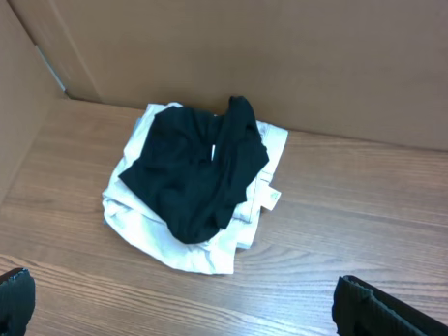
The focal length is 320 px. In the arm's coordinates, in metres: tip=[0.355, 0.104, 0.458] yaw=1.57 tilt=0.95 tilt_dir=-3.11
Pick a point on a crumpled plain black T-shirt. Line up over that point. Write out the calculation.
Crumpled plain black T-shirt: at (194, 174)
Where the gripper would land: (198, 332)
Offset right in the image ~ -0.001 m
Offset up in the image ~ 0.221 m
Image right, in the arm's axes = (cos(yaw), sin(yaw)) = (cos(1.57), sin(1.57)) = (0.001, 1.000)
Image up, in the arm's axes = (-sin(yaw), cos(yaw)) = (-1.000, 0.001)
Move = offset right * image right + offset up * image up = -0.001 * (0.001, 1.000) + 0.221 * (-1.000, 0.001) = (-0.221, -0.001) m
Goal = tip + move = (0.355, 0.104) + (-0.221, -0.001) = (0.134, 0.103) m
Length of the move = sqrt((-0.221)**2 + (-0.001)**2) = 0.221 m
Already lined up (within 0.02 m)? 0.221 >= 0.02, so no
